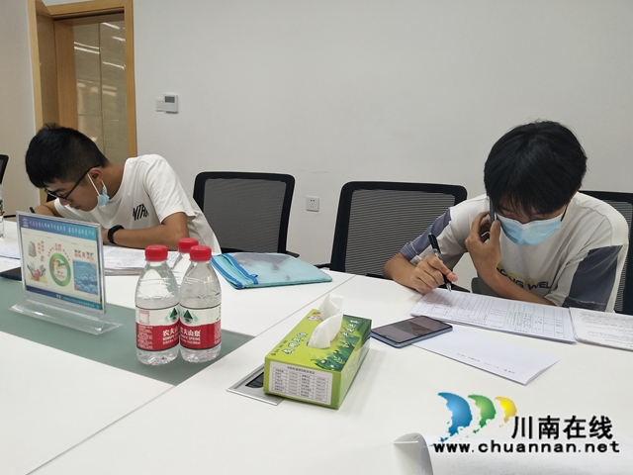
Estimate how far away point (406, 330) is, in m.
0.847
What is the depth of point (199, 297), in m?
0.682
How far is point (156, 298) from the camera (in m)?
0.668
